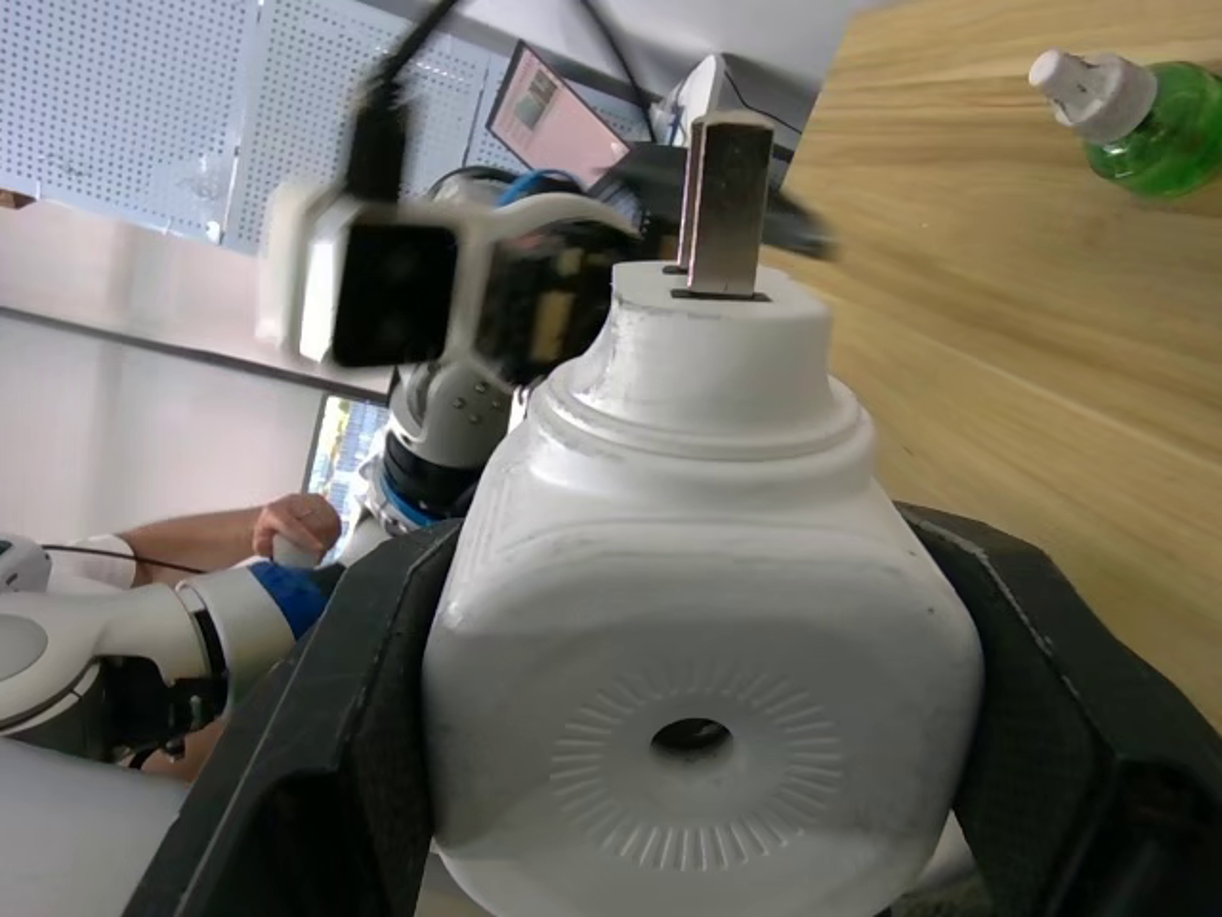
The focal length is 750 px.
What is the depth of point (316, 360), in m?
0.187
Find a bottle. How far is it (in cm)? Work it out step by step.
Position in the image: (1148, 123)
Edge pixels: (1120, 184), (1130, 62)
Size in pixels = sqrt((1130 - 1120)^2 + (184 - 62)^2) = 122 px
Real size: about 4.5 cm
Depth = focal length * real size / size in pixels = 750 * 4.5 / 122 = 27.7 cm
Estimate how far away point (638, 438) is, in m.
0.072
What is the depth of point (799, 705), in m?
0.073
